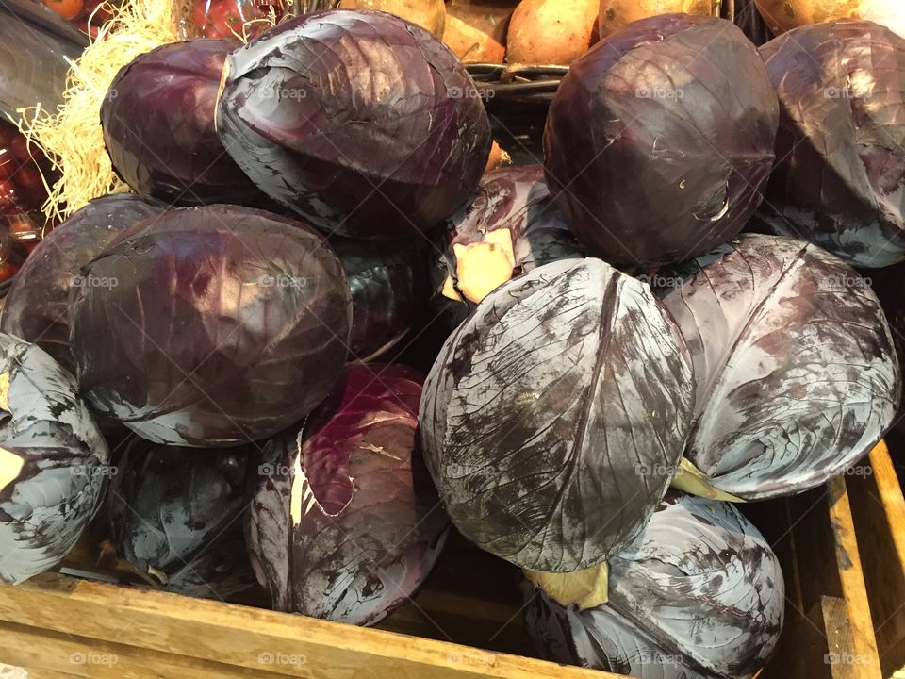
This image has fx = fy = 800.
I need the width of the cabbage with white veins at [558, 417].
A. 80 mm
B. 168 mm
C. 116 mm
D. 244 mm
B
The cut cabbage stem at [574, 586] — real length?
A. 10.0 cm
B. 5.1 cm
B
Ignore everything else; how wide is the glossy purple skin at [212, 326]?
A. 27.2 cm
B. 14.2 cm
B
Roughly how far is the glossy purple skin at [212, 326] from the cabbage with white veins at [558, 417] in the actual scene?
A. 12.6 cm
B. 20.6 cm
B
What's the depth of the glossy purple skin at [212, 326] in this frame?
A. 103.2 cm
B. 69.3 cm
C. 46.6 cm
C
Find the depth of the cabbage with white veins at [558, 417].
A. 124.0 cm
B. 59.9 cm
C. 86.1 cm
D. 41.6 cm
D
